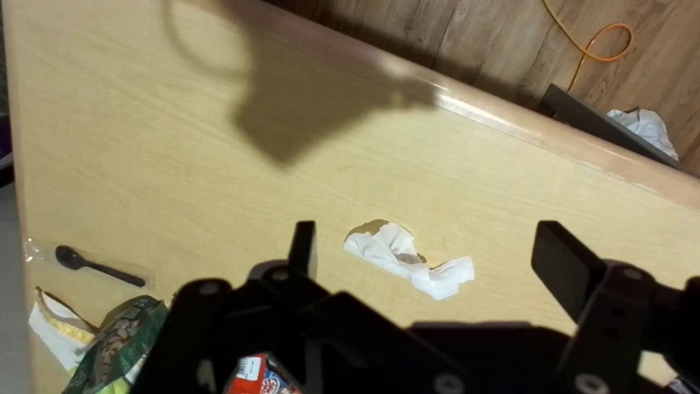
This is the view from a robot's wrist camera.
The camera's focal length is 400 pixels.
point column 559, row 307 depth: 49 cm
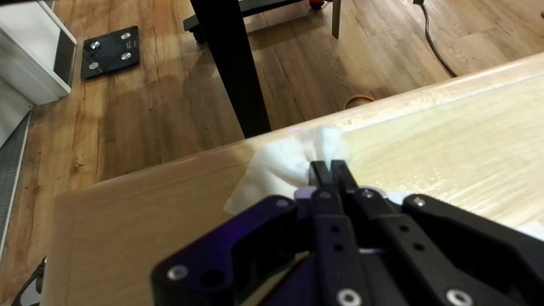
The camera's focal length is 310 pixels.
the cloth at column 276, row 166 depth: 18 cm
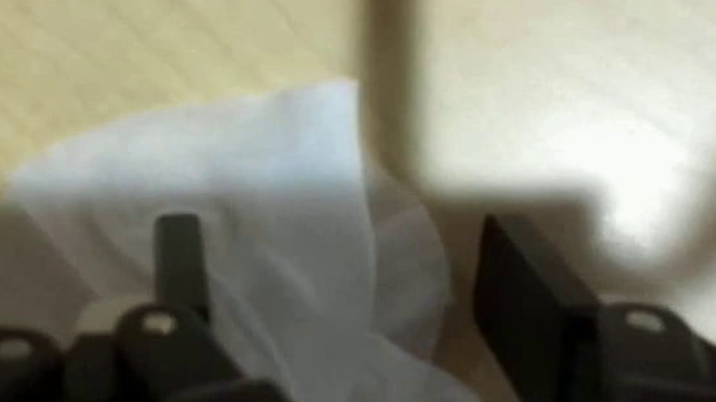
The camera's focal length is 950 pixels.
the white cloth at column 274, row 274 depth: 18 cm
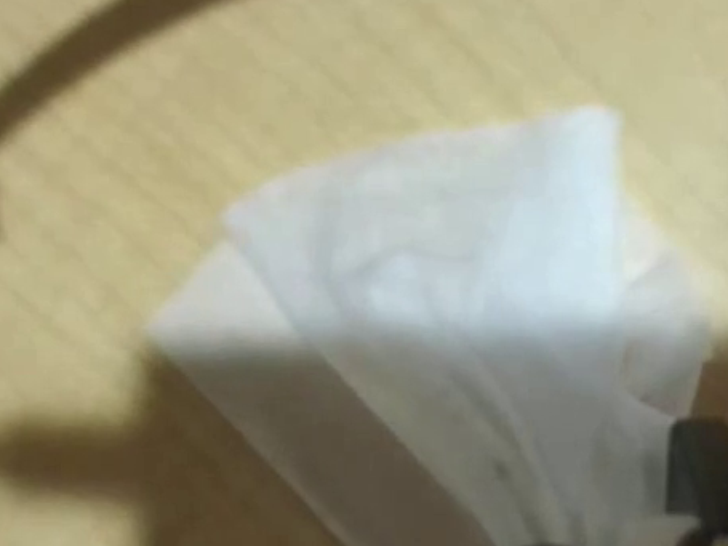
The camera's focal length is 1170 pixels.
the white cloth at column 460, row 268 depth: 20 cm
